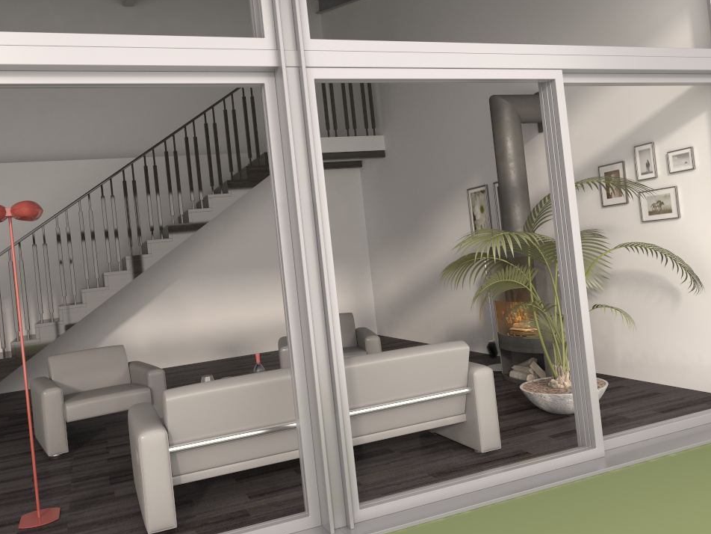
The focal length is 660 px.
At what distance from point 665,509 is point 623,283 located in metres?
2.91

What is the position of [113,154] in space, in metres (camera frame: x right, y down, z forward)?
(-3.73, -1.74, 10.13)

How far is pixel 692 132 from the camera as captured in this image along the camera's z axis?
16.0 feet

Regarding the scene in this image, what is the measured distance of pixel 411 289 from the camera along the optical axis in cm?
934

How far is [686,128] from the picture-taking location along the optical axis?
491cm

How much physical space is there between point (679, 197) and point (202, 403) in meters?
3.82

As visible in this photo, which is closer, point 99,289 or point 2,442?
point 2,442

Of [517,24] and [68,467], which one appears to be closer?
[68,467]

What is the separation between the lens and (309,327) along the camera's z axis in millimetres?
3085

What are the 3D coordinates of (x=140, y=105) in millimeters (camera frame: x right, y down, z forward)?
(-3385, -2528, 10283)

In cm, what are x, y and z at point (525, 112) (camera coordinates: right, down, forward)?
(154, -140, 599)

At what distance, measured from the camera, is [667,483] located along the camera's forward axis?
3354 millimetres

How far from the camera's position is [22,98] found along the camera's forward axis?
9.66 meters

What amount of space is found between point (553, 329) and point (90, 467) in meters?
3.47

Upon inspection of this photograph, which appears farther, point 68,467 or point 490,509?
point 68,467

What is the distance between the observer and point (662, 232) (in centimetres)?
522

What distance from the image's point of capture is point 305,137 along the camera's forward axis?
10.3ft

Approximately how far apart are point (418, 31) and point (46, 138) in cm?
570

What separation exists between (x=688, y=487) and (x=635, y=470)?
323mm

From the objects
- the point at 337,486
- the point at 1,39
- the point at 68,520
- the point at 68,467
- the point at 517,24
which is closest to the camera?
the point at 1,39

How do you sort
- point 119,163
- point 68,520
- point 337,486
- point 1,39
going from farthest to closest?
1. point 119,163
2. point 68,520
3. point 337,486
4. point 1,39

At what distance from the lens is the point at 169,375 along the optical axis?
8.60m

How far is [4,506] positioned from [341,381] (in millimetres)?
2417
